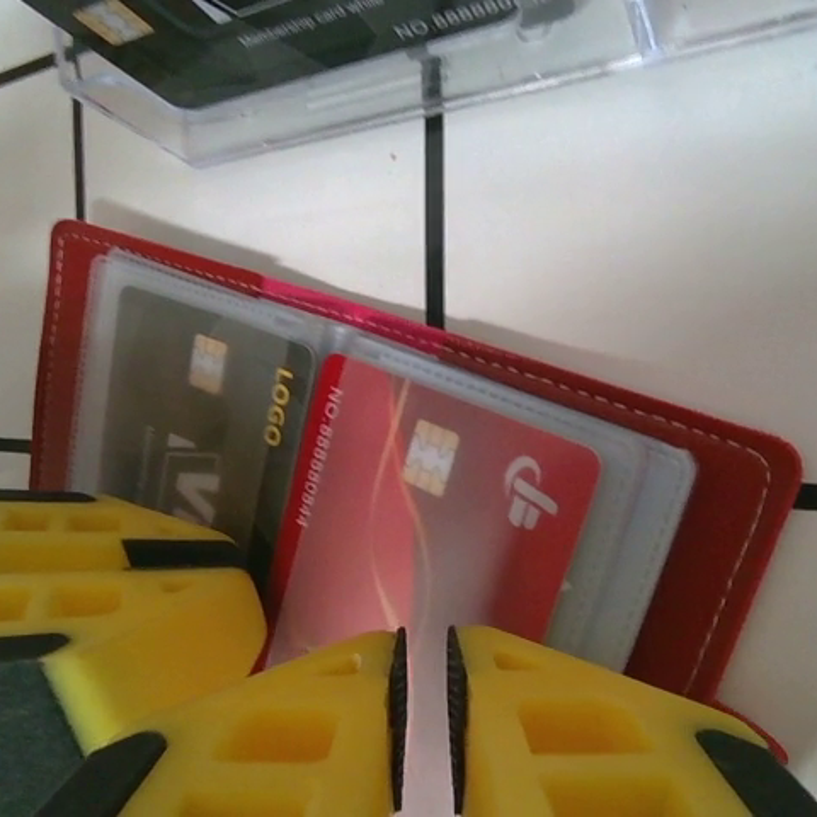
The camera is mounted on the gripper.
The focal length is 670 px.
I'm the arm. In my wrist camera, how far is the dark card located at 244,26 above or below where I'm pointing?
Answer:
81 mm up
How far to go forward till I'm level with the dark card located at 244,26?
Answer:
64 mm
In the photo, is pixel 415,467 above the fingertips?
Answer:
yes
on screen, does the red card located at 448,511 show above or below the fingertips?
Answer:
above
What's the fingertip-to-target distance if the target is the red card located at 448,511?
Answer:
25 mm
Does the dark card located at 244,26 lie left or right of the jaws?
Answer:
left
